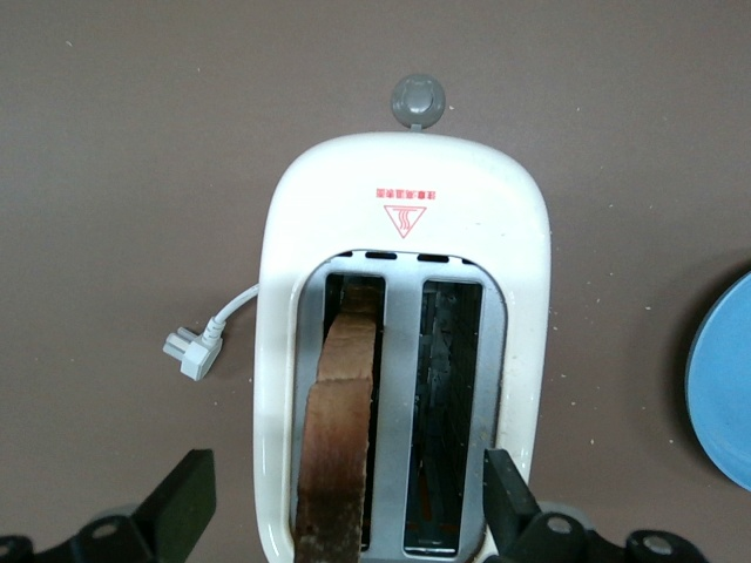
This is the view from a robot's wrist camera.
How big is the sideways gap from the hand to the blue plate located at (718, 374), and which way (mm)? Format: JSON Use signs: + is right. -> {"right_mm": 272}
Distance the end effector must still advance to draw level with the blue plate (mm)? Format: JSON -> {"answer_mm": 183}
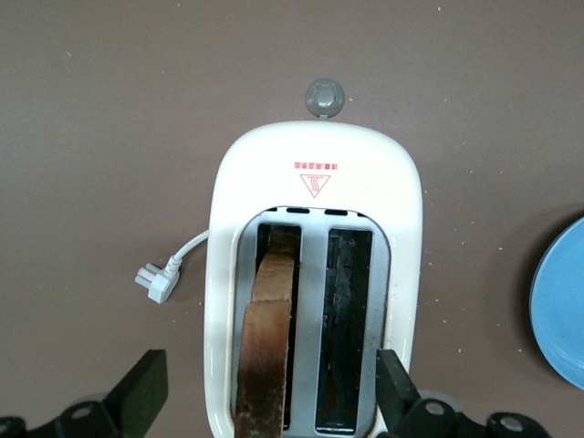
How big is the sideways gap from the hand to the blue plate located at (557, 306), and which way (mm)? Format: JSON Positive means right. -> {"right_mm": 277}
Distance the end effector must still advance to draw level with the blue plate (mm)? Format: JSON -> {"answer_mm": 191}
